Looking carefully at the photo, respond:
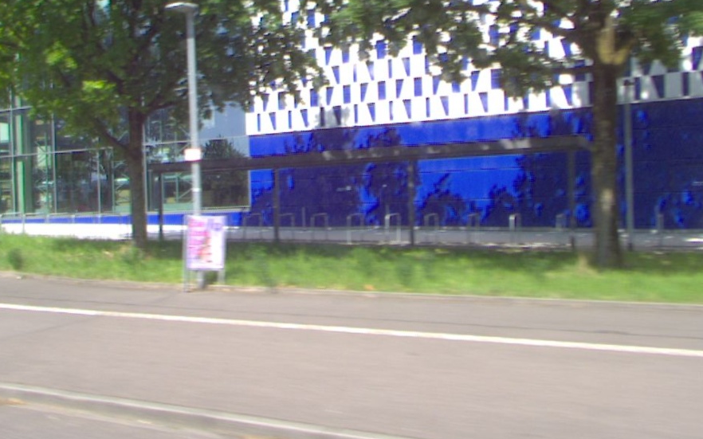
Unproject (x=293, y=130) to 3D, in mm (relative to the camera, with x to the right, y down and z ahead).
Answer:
(-2369, -3472, 31535)

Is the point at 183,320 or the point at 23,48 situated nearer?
the point at 183,320

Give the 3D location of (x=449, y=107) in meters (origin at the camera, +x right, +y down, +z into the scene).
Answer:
(3.58, -3.96, 29.26)

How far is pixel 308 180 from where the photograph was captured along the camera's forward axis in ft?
103

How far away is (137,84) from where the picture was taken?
19502mm

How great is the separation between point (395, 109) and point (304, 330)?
71.0ft

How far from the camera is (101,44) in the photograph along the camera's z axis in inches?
748

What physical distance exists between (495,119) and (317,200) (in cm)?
753

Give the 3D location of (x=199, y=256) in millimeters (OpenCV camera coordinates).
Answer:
(-2564, 599, 12968)

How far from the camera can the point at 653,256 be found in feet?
62.7

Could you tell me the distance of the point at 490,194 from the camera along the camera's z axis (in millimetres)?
28825

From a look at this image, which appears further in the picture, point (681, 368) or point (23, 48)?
point (23, 48)

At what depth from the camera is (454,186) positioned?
96.1 ft

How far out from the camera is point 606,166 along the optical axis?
1589 centimetres

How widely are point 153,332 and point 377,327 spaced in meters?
2.65

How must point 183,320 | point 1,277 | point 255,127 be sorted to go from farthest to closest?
point 255,127
point 1,277
point 183,320

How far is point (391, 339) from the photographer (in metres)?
8.41

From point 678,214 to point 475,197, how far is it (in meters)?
6.64

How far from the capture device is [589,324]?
30.5 ft

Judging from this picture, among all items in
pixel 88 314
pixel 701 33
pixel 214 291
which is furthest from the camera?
pixel 214 291

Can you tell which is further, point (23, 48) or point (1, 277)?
point (23, 48)

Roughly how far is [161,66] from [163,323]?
11589 mm

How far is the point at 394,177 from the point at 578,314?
20.4 m
